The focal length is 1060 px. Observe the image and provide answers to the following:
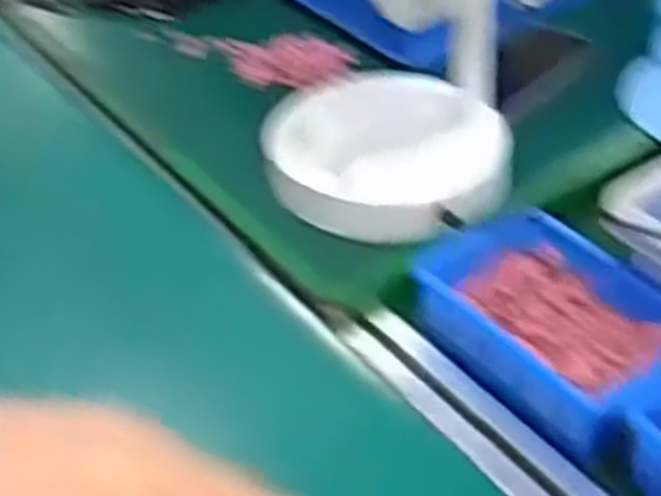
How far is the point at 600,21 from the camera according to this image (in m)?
0.841

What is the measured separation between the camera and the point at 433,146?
70.4cm

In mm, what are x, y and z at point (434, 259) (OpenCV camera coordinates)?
(64, 7, 648)

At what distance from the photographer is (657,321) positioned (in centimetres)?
58.5

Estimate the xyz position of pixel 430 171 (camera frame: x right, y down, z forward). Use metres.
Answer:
(0.065, -0.050, 0.687)

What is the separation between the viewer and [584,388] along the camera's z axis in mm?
550

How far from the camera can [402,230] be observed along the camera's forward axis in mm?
668

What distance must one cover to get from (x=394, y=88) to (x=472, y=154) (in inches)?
3.63

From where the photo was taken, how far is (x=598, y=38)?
0.827m

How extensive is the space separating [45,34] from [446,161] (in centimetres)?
42.8

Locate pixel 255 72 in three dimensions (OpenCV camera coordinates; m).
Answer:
(-0.060, -0.142, 0.851)

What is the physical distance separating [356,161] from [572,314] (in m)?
0.178

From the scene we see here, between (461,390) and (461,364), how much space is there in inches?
0.57

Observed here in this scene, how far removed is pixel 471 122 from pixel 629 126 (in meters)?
0.139

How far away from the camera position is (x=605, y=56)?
32.07 inches

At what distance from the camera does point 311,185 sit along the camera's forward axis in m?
0.692

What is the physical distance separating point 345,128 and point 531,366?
9.31 inches

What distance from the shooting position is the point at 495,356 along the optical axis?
1.923ft
